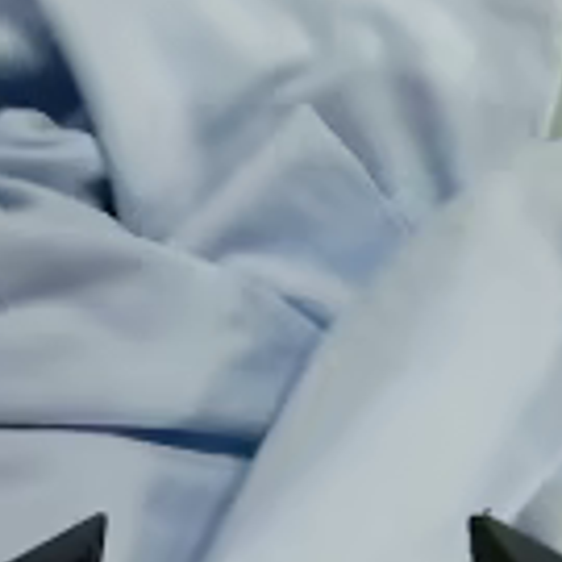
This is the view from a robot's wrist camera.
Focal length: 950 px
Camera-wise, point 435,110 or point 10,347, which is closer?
point 10,347
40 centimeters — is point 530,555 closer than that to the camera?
yes
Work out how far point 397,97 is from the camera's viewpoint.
32.7 centimeters
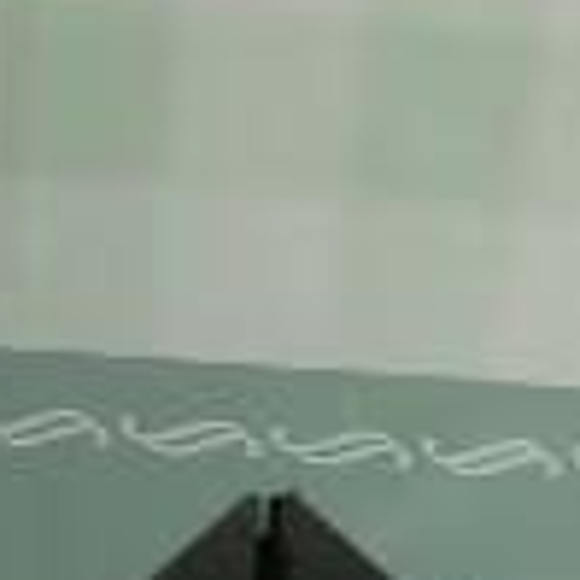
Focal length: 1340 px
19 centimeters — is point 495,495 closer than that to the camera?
no
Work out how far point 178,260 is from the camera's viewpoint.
32.3 centimeters
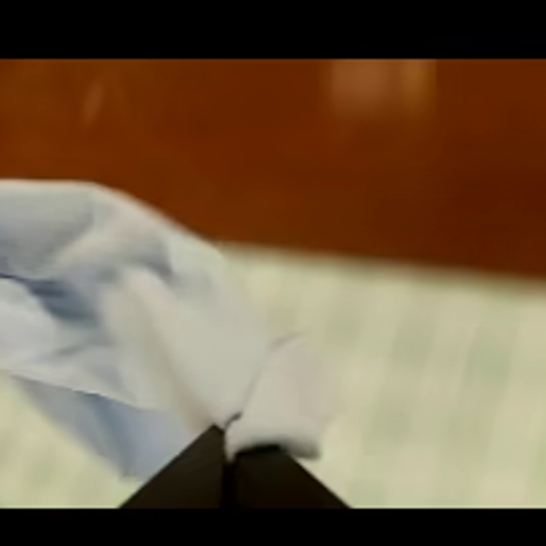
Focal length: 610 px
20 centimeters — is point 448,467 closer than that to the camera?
no
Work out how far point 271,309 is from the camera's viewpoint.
72.8 centimeters
